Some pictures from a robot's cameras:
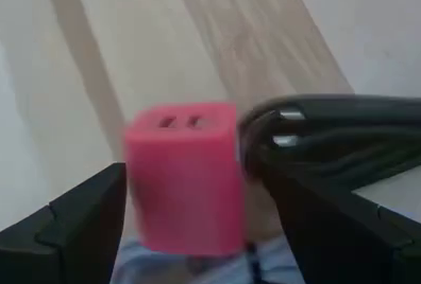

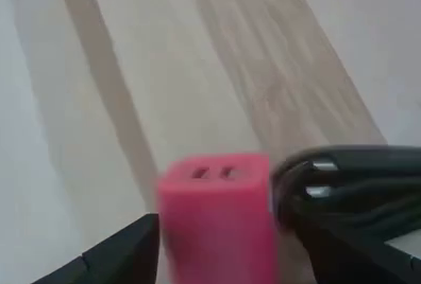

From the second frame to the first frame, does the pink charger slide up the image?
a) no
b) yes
b

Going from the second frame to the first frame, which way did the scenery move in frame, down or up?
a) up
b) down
a

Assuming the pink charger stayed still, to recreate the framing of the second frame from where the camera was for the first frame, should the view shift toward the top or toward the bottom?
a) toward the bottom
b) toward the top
b

